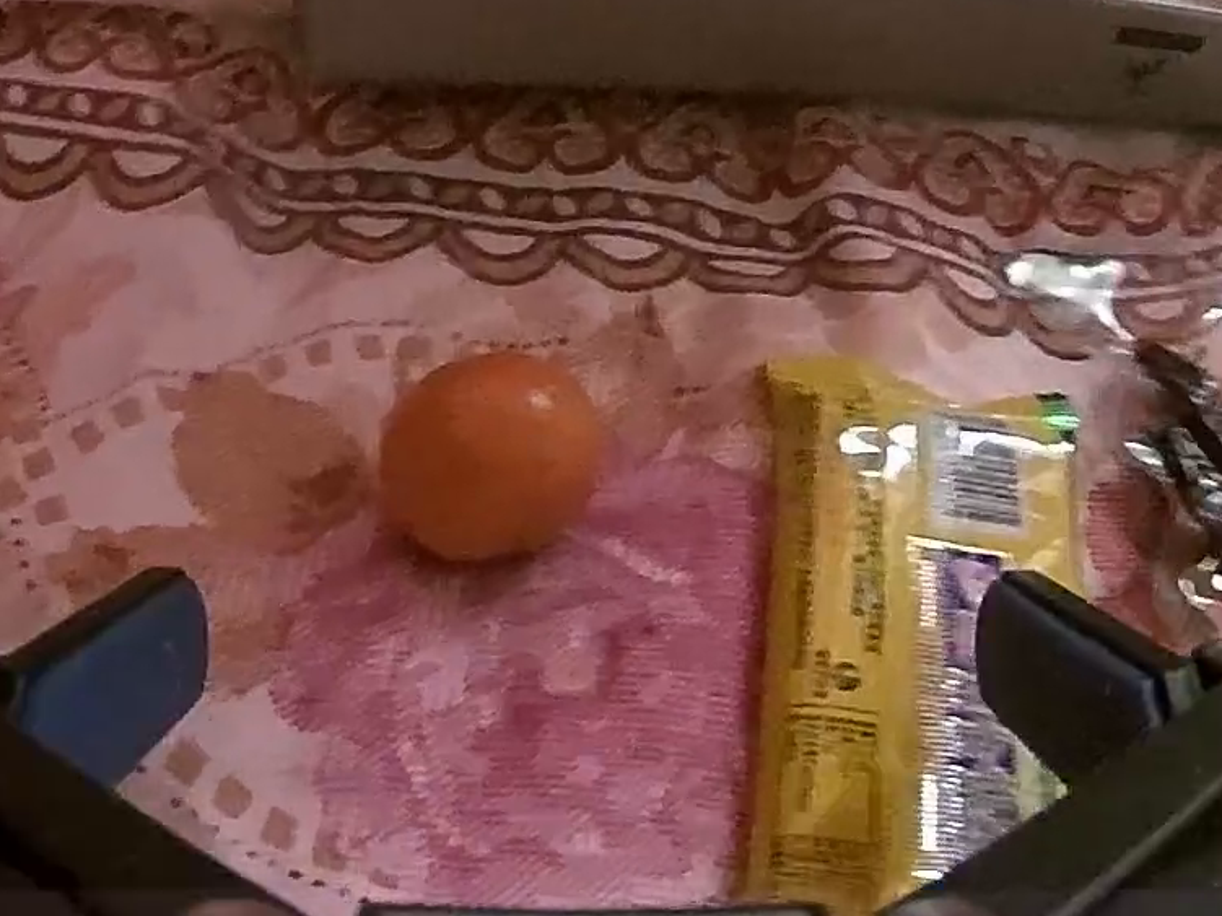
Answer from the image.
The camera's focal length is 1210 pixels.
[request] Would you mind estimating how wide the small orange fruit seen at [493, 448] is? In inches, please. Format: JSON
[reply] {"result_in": 1.3}
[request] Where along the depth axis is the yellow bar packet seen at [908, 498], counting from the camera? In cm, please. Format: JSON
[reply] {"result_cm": 18.3}
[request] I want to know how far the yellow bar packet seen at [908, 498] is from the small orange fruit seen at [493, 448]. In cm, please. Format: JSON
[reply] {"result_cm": 6.5}
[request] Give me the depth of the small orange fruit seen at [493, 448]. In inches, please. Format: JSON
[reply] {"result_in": 6.8}
